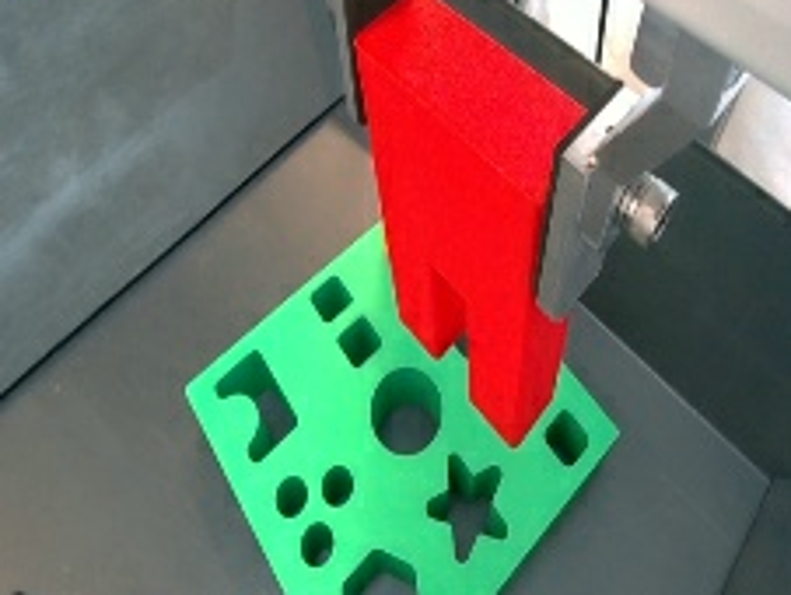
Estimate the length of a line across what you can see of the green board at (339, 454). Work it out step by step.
Actual size: about 24.1 cm
Endpoints: (217, 359), (502, 581)
Size in the image = sqrt((502 - 217)^2 + (581 - 359)^2) = 361 px
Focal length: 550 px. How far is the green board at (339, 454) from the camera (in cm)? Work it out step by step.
Depth = focal length * actual size / size in the image = 550 * 24.1 / 361 = 36.7 cm
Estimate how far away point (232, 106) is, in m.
0.55
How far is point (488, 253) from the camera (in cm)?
14.2
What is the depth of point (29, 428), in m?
0.44
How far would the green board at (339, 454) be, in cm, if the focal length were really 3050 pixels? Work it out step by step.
Depth = focal length * actual size / size in the image = 3050 * 24.1 / 361 = 203.6 cm
